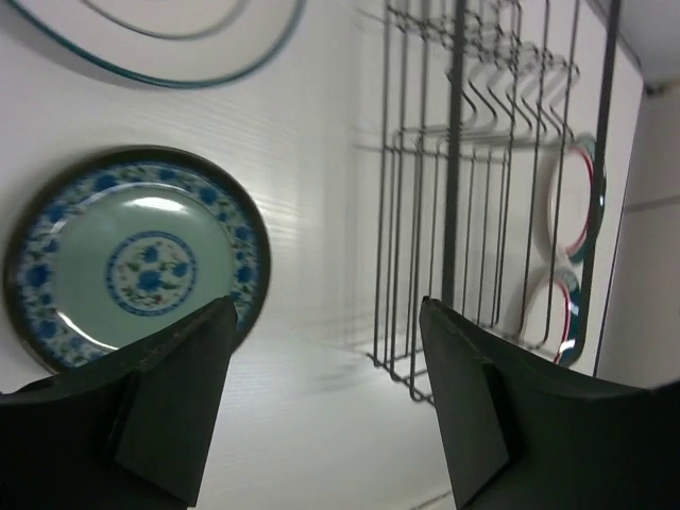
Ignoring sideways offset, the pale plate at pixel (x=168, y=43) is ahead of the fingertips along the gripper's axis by 17.7 cm.
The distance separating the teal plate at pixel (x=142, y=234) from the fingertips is 15.7 cm.
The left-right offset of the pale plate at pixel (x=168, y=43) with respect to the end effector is 9.8 cm to the left.
